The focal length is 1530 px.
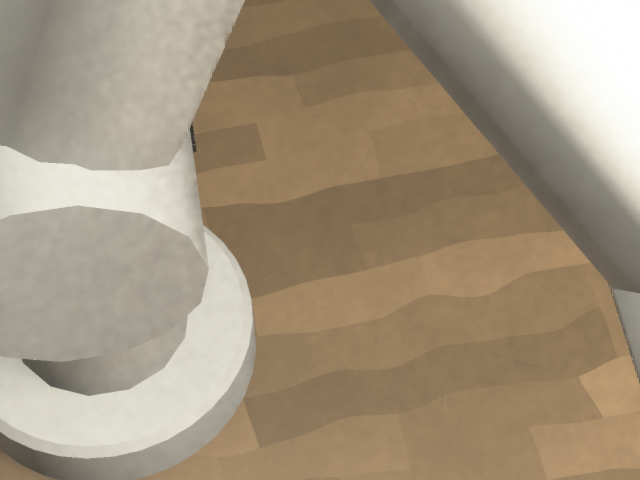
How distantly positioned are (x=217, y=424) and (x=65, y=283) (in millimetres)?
151

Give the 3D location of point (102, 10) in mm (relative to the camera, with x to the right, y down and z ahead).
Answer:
(-71, -75, 497)

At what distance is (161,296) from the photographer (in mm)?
603

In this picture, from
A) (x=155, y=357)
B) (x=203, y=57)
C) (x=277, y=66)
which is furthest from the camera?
(x=277, y=66)

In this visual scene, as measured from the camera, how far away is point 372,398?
2.394 ft

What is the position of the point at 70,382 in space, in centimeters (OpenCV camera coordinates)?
(-11.2, 6.4, 68.8)

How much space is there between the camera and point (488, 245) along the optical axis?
2.550ft

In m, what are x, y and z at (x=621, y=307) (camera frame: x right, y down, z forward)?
(0.083, 0.019, 0.421)

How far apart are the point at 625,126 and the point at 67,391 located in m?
0.376

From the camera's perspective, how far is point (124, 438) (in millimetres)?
682

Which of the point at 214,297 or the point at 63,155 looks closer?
the point at 63,155

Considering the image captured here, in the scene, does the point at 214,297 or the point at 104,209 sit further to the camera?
the point at 214,297

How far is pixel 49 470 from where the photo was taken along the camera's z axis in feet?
2.296

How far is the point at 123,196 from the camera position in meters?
0.557

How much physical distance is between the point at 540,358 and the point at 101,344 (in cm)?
22.7

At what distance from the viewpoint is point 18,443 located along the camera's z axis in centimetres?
68.8

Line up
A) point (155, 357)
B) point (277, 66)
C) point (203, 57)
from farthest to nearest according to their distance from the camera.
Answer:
point (277, 66)
point (155, 357)
point (203, 57)

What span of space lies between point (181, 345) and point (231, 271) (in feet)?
0.151

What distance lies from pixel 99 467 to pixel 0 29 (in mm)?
234

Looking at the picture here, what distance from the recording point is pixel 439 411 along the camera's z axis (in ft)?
2.378

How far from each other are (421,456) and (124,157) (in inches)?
9.23

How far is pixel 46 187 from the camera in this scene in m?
0.551
